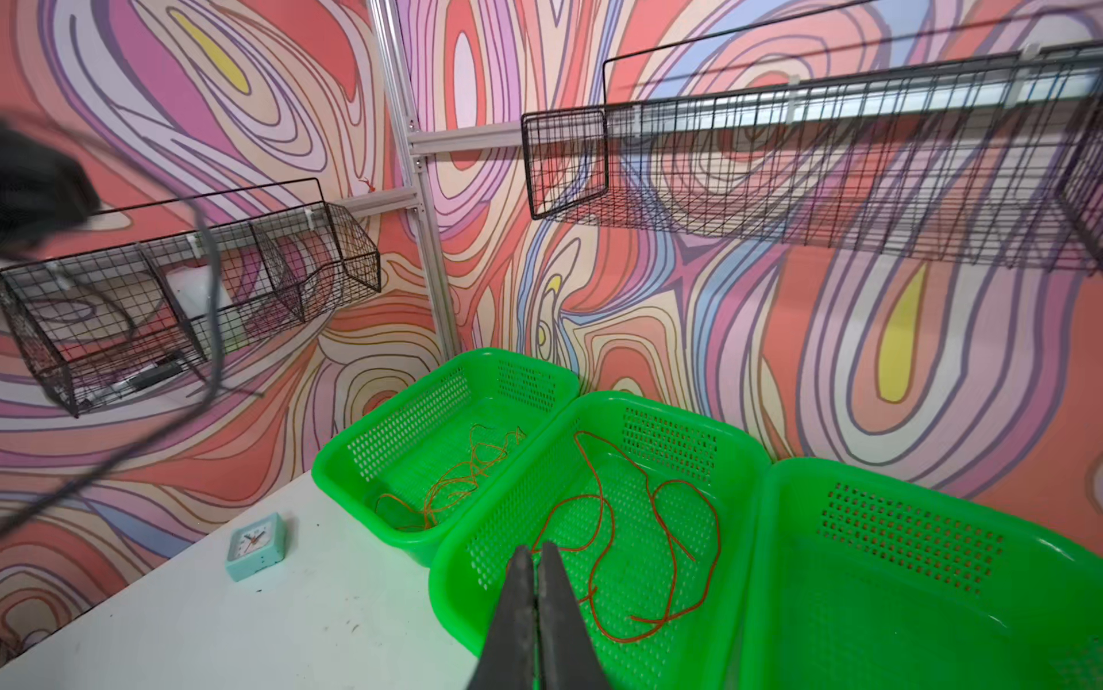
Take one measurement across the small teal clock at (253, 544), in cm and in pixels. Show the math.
Actual size ≈ 6.4 cm
Opposite edges: (245, 527), (265, 568)
Size in the image = √((265 - 245)² + (568 - 527)²) = 46 px
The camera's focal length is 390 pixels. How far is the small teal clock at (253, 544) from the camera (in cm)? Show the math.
Distance from the camera = focal length · actual size / size in the image = 390 · 6.4 / 46 = 54.3 cm
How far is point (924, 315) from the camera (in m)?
0.368
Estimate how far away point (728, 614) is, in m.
0.317
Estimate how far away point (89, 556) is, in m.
0.536
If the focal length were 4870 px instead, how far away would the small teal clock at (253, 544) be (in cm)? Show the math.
Distance from the camera = focal length · actual size / size in the image = 4870 · 6.4 / 46 = 677.6 cm
